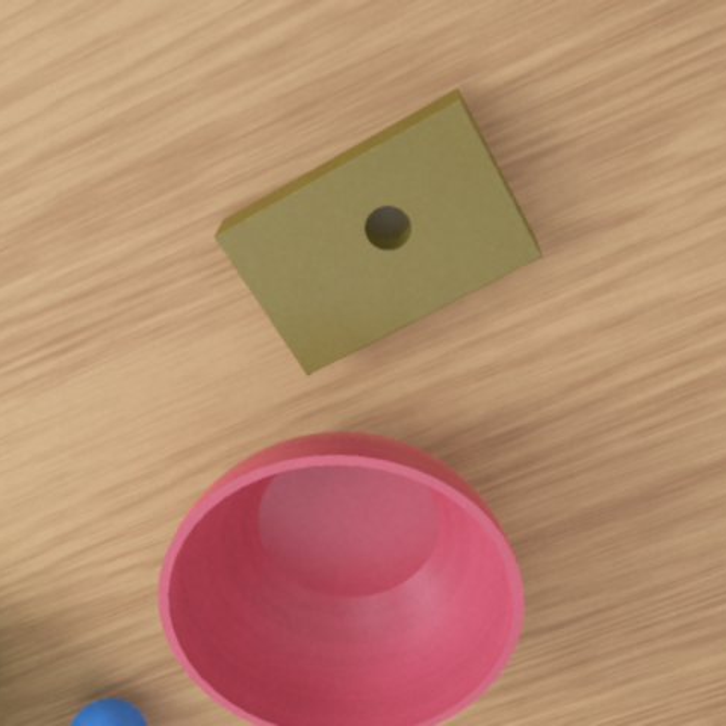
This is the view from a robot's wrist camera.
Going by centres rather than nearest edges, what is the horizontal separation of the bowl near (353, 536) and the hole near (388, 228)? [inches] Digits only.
4.8
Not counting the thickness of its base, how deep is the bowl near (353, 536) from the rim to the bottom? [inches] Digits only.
1.9
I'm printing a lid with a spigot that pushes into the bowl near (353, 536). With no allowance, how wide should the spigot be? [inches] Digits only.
4.6
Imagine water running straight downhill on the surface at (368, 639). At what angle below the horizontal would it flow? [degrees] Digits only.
55
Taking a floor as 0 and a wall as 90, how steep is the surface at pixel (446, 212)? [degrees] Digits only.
0
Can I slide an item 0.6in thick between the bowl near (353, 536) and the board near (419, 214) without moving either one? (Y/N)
Y
